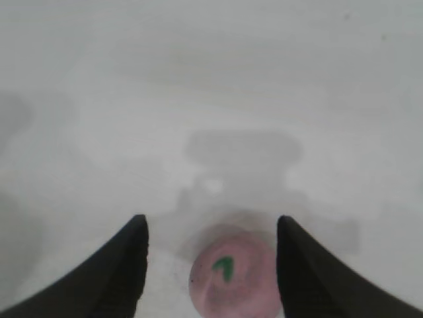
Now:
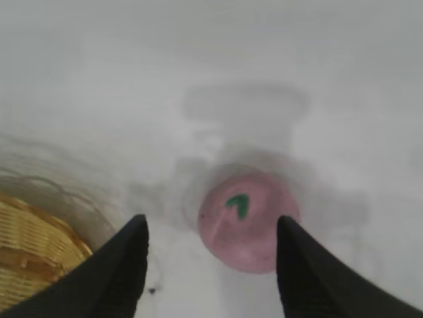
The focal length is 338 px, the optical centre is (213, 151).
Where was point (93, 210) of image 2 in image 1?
hidden
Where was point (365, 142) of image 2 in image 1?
[336, 197]
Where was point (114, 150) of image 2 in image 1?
[108, 222]
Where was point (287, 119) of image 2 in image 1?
[264, 181]
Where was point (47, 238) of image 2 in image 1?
out of view
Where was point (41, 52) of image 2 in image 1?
[40, 137]
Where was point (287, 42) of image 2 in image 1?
[258, 114]
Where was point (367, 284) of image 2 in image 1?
on the gripper
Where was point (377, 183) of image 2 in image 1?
[352, 235]
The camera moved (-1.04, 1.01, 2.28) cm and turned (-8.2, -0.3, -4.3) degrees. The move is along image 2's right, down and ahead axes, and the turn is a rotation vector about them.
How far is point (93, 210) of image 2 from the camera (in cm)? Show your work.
Same point in image 1: hidden, so can't triangulate
Depth ≈ 23.8 cm
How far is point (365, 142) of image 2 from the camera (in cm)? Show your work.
Same point in image 1: (336, 197)
Lens distortion: small
With the camera's turn undone = (336, 197) rotated by (8.2, 0.3, 4.3) degrees = (335, 157)
Disparity in x = 335 - 365 = -30 px
Pixels from centre = 335 - 213 = 122 px
Depth = (focal length * move right - pixels from centre * move ahead) / disparity = (338 * (-1.04) - 122 * 2.28) / (-30) = (-351.52 - 278.16) / (-30) = -629.68 / (-30) = 21.0 cm
